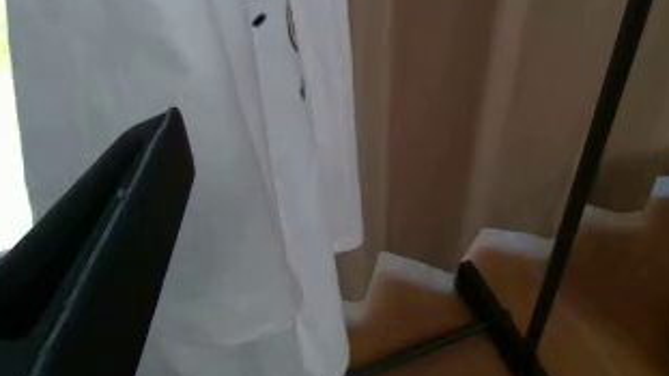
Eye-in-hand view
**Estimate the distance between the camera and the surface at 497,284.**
Roughly 123.8 cm from the viewpoint.

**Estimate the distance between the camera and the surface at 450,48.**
Roughly 91.1 cm from the viewpoint.

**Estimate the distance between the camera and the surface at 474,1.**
Roughly 85.5 cm from the viewpoint.

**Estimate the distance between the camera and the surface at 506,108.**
Roughly 106.9 cm from the viewpoint.

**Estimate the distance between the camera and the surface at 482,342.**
Roughly 115.7 cm from the viewpoint.

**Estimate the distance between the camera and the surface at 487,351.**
Roughly 114.3 cm from the viewpoint.

